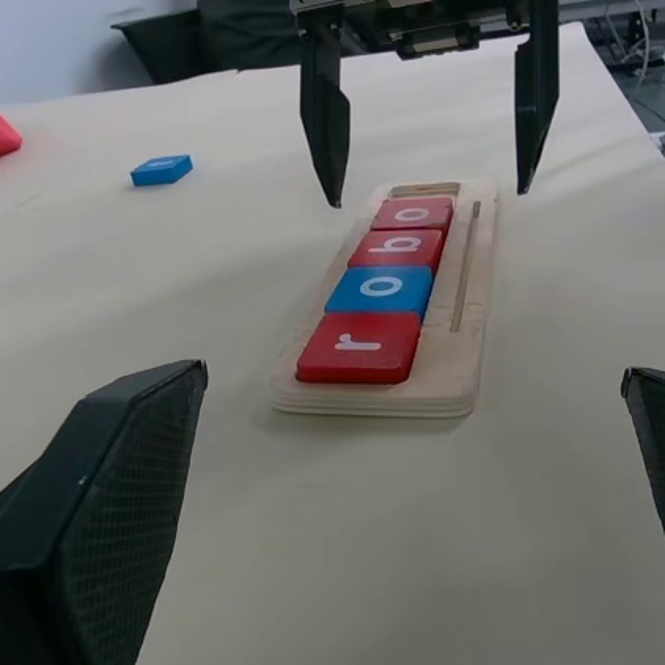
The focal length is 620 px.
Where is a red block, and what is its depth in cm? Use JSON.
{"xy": [401, 211], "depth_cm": 23.4}
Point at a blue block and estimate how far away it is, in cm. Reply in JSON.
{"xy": [389, 288], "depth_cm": 19.3}
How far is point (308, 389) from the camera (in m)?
0.16
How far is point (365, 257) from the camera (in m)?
0.21
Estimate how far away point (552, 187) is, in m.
0.26
